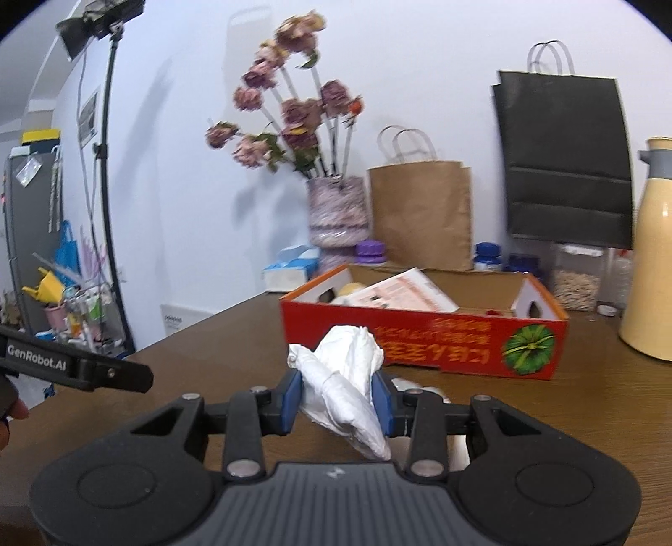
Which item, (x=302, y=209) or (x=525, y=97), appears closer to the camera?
(x=525, y=97)

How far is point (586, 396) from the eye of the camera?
240 millimetres

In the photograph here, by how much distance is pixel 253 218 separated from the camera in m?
0.875

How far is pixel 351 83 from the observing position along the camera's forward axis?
24.57 inches

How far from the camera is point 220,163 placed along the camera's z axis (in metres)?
0.873

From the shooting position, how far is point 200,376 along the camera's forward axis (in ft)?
1.137

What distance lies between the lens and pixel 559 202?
0.424 m

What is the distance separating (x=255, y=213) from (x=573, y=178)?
807 millimetres

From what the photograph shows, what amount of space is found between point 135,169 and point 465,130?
1.322m

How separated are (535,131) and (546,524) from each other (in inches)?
23.76

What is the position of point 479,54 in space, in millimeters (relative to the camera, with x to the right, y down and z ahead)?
(314, -550, 471)

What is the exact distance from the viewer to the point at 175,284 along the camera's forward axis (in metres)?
1.148

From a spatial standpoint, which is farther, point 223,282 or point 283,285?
point 223,282

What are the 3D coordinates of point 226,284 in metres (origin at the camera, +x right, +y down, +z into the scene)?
(-0.372, -0.061, 1.005)

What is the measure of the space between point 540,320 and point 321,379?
254mm

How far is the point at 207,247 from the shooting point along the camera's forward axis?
3.289ft

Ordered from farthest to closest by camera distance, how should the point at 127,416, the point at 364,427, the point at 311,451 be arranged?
the point at 127,416 > the point at 311,451 > the point at 364,427
